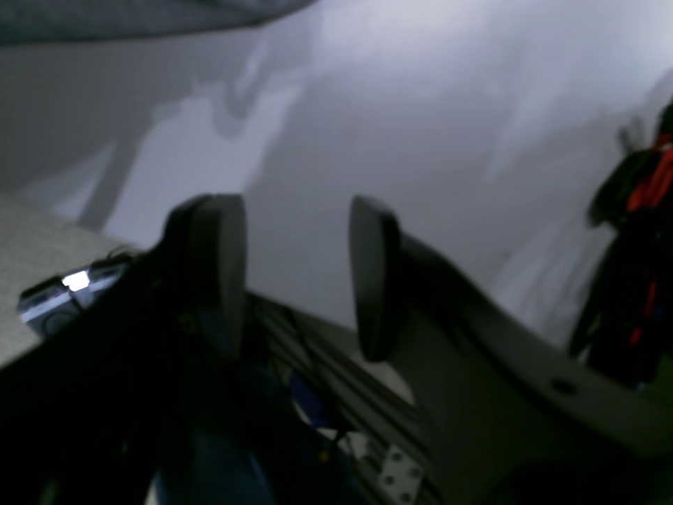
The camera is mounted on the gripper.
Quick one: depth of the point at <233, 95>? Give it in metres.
In this image, the depth of the point at <233, 95> is roughly 0.215 m.

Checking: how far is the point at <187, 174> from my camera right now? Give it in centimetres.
Looking through the camera, the point at <187, 174> is about 21.1 cm away.

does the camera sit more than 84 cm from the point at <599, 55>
no

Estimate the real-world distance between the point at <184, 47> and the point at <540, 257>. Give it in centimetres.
The straight-line distance between the point at <184, 47> and the point at <540, 257> is 42.7 cm.

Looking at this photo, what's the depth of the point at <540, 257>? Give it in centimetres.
The z-distance from the camera to the point at <540, 257> is 46.4 cm.

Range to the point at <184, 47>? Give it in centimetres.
Looking through the camera, the point at <184, 47> is about 19.4 cm away.

